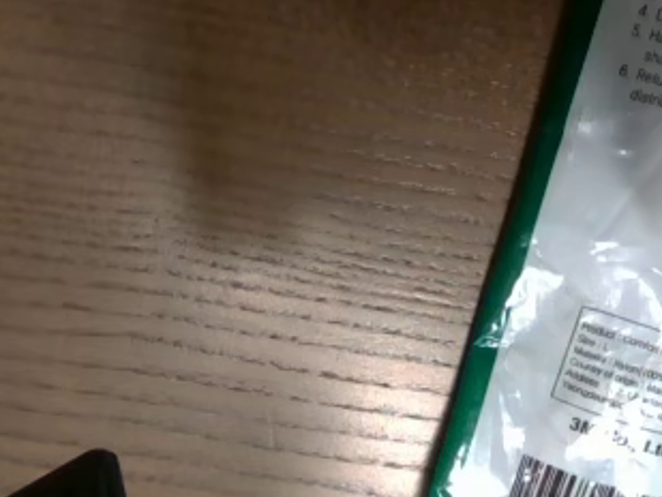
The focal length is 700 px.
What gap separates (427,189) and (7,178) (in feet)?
0.274

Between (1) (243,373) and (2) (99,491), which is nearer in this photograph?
(2) (99,491)

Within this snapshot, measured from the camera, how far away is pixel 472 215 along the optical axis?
14.0 centimetres

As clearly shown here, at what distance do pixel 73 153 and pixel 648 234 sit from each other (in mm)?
112

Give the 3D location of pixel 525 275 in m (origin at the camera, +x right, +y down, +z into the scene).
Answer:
(0.039, 0.005, 0.135)

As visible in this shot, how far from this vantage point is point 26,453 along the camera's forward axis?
16.8 cm

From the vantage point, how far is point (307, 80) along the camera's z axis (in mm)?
134

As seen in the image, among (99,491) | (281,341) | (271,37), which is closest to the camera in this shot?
(99,491)

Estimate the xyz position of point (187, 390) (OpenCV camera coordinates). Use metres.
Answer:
(-0.031, 0.032, 0.159)

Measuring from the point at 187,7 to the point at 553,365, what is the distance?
3.89 inches

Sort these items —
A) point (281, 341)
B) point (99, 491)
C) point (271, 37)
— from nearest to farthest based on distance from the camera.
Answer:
point (99, 491) → point (271, 37) → point (281, 341)

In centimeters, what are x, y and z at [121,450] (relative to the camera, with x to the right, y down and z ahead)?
(-4.8, 4.7, 16.6)

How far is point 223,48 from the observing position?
133mm

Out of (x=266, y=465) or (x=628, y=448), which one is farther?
(x=266, y=465)

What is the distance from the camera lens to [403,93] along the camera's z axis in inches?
5.23

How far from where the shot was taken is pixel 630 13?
117mm

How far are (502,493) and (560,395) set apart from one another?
2.7cm

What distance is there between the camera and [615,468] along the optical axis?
141 mm

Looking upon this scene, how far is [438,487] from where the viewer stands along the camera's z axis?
0.507ft

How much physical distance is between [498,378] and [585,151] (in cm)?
5.0

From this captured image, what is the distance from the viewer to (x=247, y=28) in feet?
0.431

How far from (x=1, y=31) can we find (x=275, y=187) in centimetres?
5.7

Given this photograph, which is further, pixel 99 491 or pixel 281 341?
pixel 281 341
